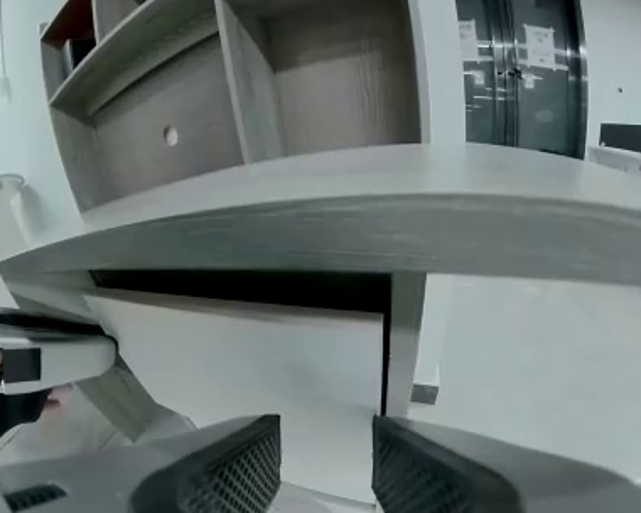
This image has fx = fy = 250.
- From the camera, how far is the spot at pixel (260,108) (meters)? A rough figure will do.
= 0.39
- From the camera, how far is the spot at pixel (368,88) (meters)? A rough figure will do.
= 0.39
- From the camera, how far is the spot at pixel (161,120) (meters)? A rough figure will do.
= 0.54
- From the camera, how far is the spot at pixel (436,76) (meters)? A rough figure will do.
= 0.36
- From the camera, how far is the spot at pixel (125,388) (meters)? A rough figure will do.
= 0.63
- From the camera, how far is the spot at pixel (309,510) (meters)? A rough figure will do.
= 0.42
